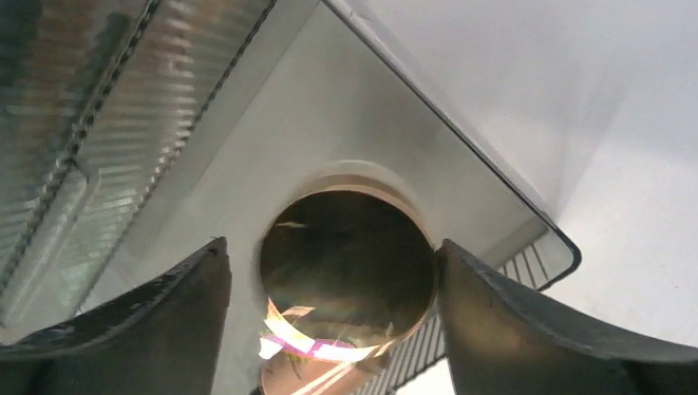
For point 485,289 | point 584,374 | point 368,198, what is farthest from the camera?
point 368,198

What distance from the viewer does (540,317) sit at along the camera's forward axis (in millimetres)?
86

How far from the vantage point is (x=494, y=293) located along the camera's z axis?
98 millimetres

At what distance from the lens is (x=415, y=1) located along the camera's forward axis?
196 millimetres

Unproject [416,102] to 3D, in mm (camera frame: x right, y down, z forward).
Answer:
(30, -42, 203)

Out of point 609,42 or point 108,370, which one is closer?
point 108,370

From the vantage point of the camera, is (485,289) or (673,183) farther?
(673,183)

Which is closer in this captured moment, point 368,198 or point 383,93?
point 368,198

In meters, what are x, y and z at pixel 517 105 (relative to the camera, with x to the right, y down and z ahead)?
(0.070, -0.039, 0.191)

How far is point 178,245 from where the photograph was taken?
0.253 metres

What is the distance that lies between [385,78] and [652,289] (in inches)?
5.57

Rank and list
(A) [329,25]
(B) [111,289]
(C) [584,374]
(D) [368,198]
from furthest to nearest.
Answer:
1. (B) [111,289]
2. (A) [329,25]
3. (D) [368,198]
4. (C) [584,374]

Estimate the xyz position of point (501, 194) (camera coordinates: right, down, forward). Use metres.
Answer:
(0.066, -0.001, 0.199)

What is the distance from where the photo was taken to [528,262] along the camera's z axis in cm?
19.9

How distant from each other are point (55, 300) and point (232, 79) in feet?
0.414

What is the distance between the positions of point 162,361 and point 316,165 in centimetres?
14.3

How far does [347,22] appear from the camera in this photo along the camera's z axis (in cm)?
20.6

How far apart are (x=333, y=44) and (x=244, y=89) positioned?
0.051 m

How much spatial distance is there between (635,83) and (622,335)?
13.7 cm

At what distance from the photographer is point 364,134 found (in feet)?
0.696

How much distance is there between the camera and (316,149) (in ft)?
0.723

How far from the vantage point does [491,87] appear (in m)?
0.193

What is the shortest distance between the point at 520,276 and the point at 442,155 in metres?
0.062
